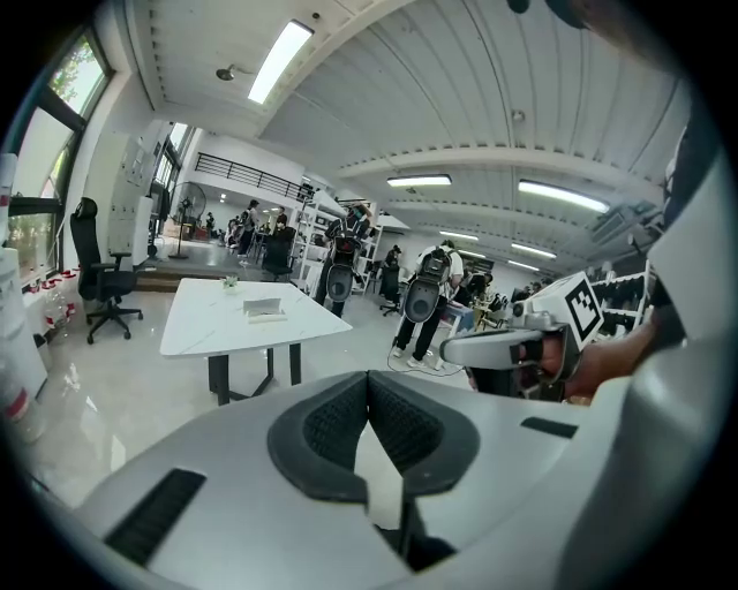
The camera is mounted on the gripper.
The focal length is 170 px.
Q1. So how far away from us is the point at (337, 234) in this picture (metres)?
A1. approximately 2.015 metres

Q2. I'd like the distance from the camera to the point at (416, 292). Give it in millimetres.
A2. approximately 1825 millimetres

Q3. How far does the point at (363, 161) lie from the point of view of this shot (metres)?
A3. approximately 2.995 metres

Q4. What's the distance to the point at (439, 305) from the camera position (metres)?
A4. approximately 1.893 metres

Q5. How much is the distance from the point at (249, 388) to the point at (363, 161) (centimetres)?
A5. approximately 390.4 centimetres

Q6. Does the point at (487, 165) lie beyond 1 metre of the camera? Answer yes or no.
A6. yes

